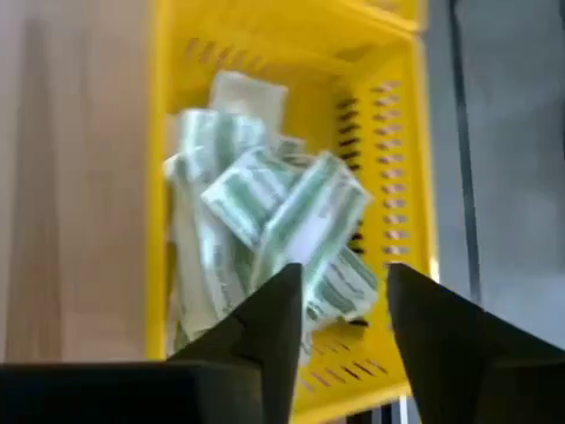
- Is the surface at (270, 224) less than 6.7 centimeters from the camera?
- nope
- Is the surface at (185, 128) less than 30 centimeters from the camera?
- yep
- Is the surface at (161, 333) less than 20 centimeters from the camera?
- yep
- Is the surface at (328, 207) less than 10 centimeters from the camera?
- nope
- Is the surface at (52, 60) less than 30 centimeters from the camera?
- yep
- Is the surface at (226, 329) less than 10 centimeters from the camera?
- yep
